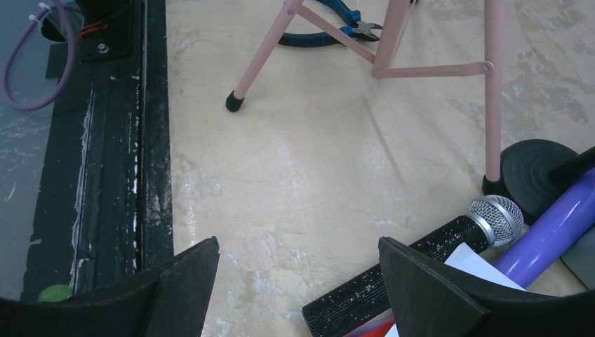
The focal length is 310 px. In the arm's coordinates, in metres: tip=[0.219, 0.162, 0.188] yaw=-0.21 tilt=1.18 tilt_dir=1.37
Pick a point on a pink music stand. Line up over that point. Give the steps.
Pink music stand: pixel (488, 68)
Spot straight below the gripper: (303, 285)
Error right in the picture ~ 0.159 m
Error up in the picture ~ 0.156 m
Picture right, in the arm's axes = (cos(yaw), sin(yaw)) = (cos(-0.21), sin(-0.21)) = (0.978, -0.208)
Picture up, in the arm's axes = (-sin(yaw), cos(yaw)) = (0.208, 0.978)
Move = error right * picture right + error up * picture up = 0.159 * (0.978, -0.208) + 0.156 * (0.208, 0.978) = (0.188, 0.119) m
New position = tip + move = (0.219, 0.162) + (0.188, 0.119) = (0.407, 0.281) m
Distance to move = sqrt(0.188**2 + 0.119**2) = 0.222 m
Lined up before the move (within 0.02 m)? 0.222 >= 0.02, so no
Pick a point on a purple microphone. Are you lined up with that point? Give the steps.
Purple microphone: pixel (567, 220)
Spot straight below the gripper: (303, 285)
Error right in the picture ~ 0.248 m
Error up in the picture ~ 0.048 m
Picture right, in the arm's axes = (cos(yaw), sin(yaw)) = (cos(-0.21), sin(-0.21)) = (0.978, -0.208)
Picture up, in the arm's axes = (-sin(yaw), cos(yaw)) = (0.208, 0.978)
Move = error right * picture right + error up * picture up = 0.248 * (0.978, -0.208) + 0.048 * (0.208, 0.978) = (0.253, -0.005) m
New position = tip + move = (0.219, 0.162) + (0.253, -0.005) = (0.472, 0.157) m
Distance to move = sqrt(0.253**2 + (-0.005)**2) = 0.253 m
Lined up (within 0.02 m)? 0.253 >= 0.02, so no
